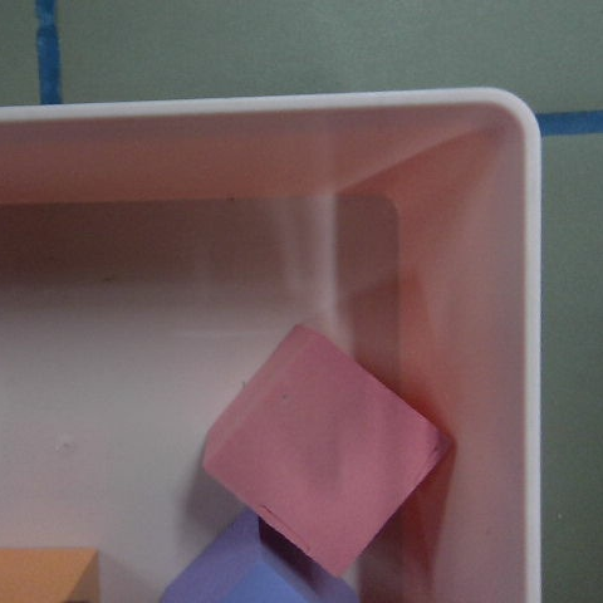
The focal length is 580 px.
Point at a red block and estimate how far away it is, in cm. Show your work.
Pixel: (317, 445)
Endpoints: (263, 517), (377, 380)
Size in pixels = sqrt((377 - 263)^2 + (517 - 380)^2) = 178 px
True size ≈ 6.2 cm
Depth = focal length * true size / size in pixels = 580 * 6.2 / 178 = 20.2 cm
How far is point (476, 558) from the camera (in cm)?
19.2
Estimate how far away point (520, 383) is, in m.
0.163
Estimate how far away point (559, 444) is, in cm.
26.0
